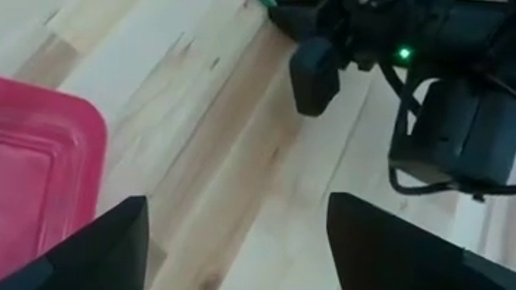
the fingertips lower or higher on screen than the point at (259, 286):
higher
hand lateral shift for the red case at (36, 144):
4.5 inches to the left
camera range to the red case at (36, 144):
12.2 inches
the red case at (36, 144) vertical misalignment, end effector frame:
2.2 inches down
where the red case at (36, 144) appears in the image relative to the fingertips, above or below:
above
